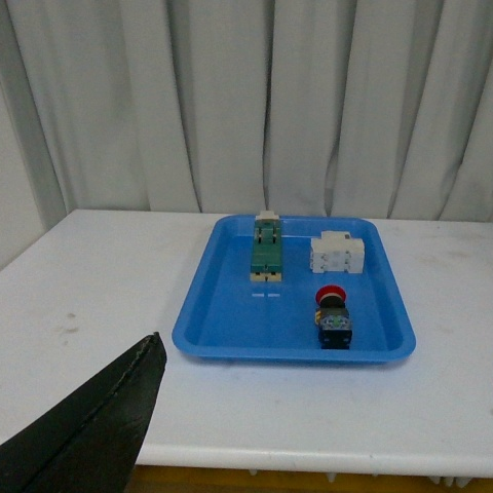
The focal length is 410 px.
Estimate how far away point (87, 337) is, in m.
0.484
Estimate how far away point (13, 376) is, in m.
0.433
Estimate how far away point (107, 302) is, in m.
0.541
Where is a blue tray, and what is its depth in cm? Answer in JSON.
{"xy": [233, 317], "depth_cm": 51.4}
